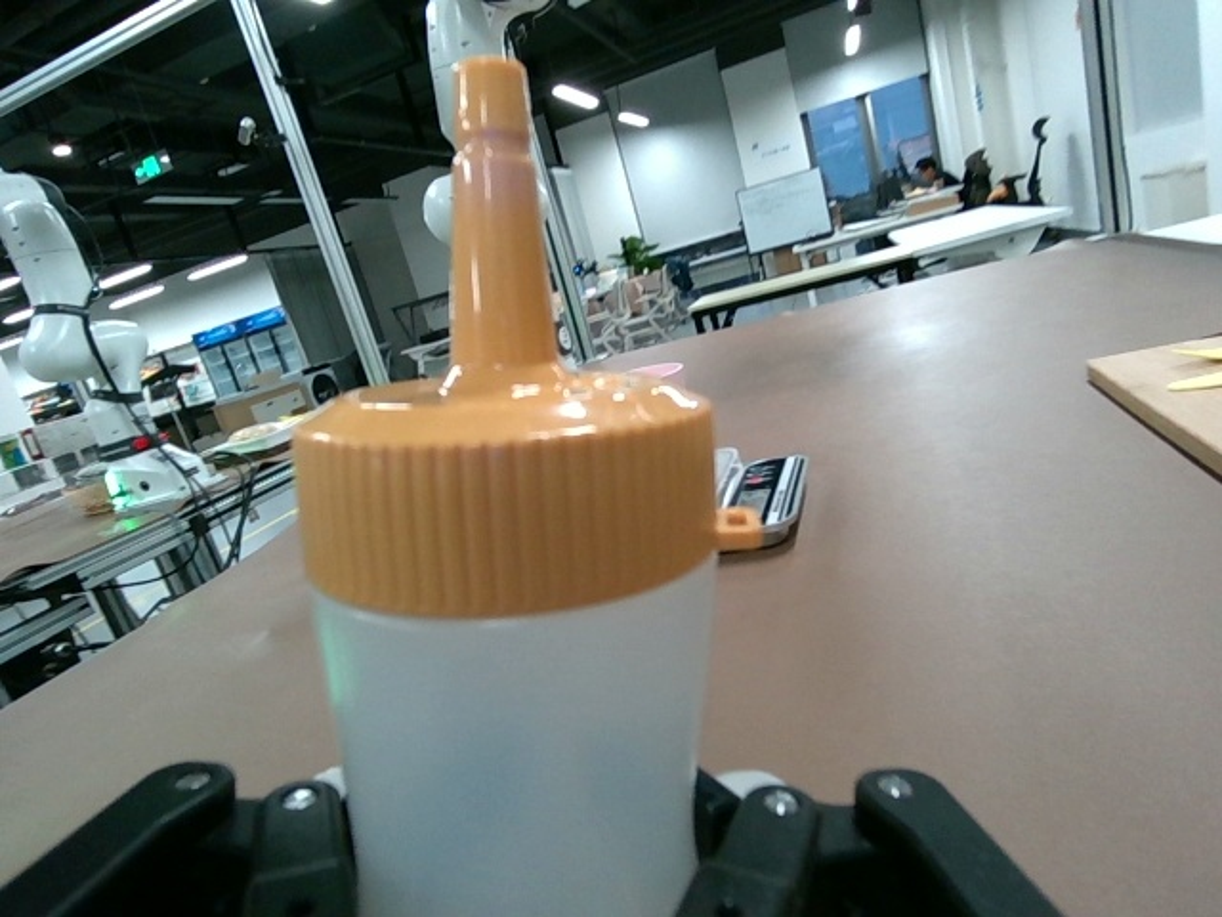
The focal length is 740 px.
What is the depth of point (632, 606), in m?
0.08
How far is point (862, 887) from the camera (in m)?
0.10
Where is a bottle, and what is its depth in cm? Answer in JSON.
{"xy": [510, 516], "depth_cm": 7.9}
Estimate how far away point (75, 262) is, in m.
1.50
